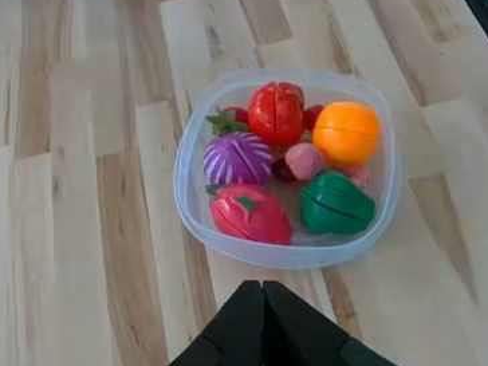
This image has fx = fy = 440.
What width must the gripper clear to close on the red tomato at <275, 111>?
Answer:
~47 mm
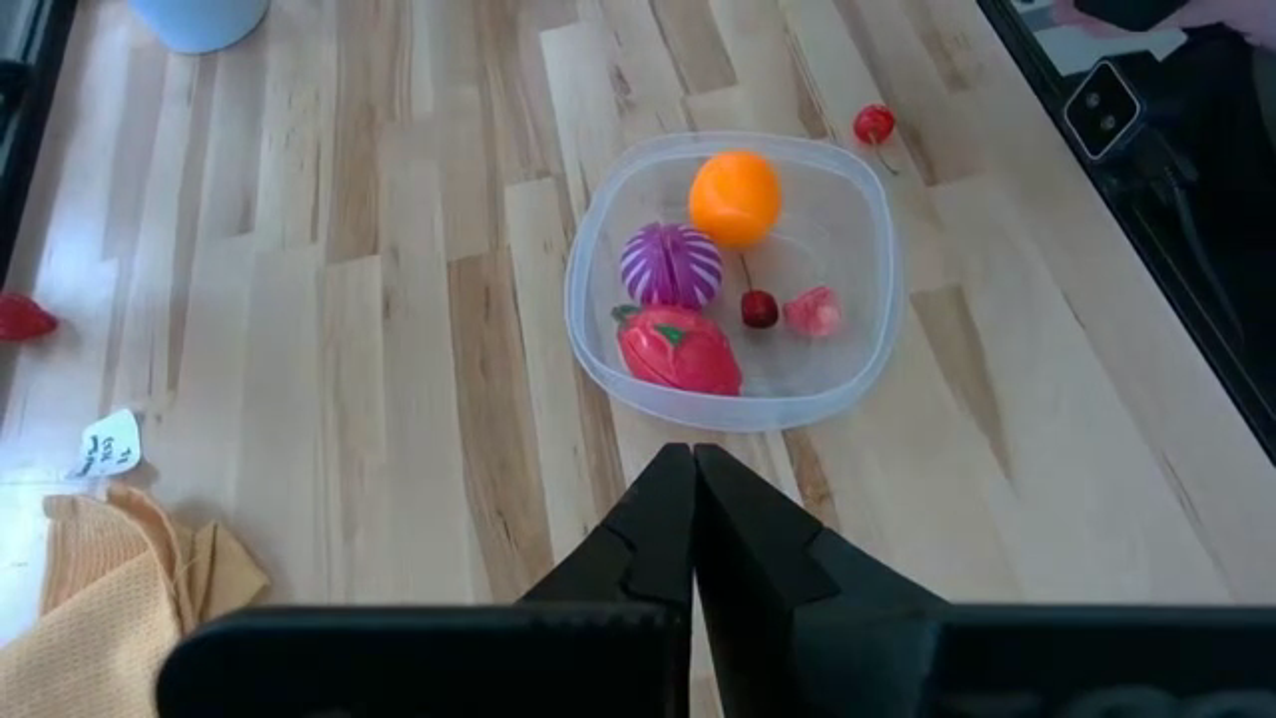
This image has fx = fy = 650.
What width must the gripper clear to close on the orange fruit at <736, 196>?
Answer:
~52 mm
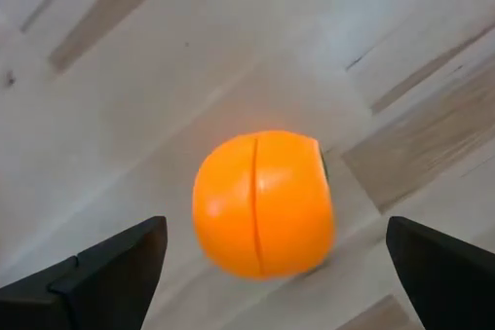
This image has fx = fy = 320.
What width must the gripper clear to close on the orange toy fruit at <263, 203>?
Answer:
~47 mm
